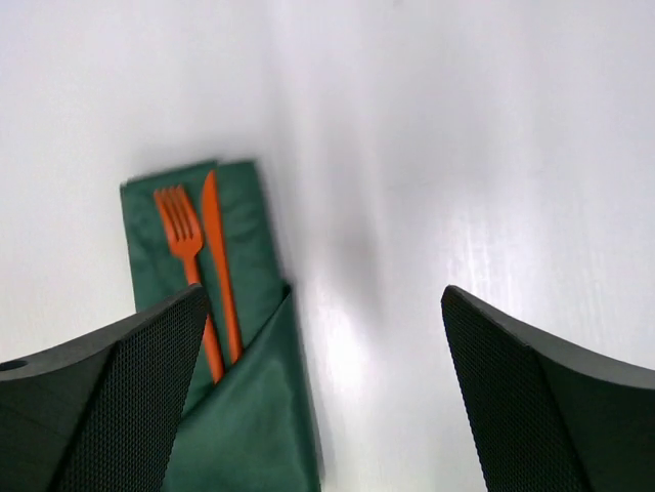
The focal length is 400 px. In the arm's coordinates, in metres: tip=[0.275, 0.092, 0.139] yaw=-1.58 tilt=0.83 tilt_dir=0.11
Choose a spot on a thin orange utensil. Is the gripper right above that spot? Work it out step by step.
Thin orange utensil: pixel (212, 220)
Where the gripper would land: (348, 262)
Error right in the picture ≈ -0.089 m
Error up in the picture ≈ 0.028 m
Picture right, in the arm's axes = (cos(yaw), sin(yaw)) = (cos(-1.58), sin(-1.58)) = (-0.009, -1.000)
Picture up, in the arm's axes = (-sin(yaw), cos(yaw)) = (1.000, -0.009)
Move = error right * picture right + error up * picture up = -0.089 * (-0.009, -1.000) + 0.028 * (1.000, -0.009) = (0.029, 0.089) m
Goal = tip + move = (0.275, 0.092) + (0.029, 0.089) = (0.304, 0.181) m
Distance to move = sqrt(0.029^2 + 0.089^2) = 0.094 m
Lined up (within 0.02 m)? 0.094 >= 0.02, so no
